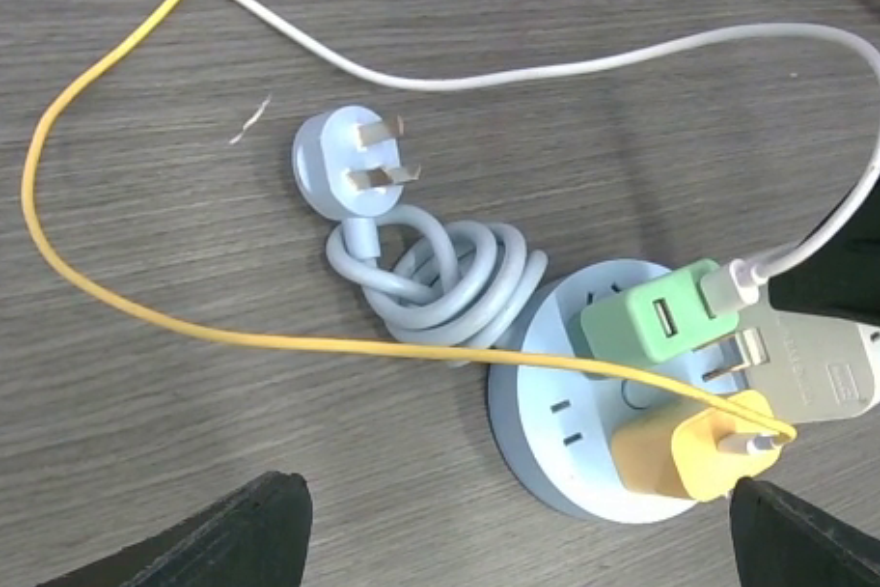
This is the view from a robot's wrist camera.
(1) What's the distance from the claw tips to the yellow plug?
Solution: 106 mm
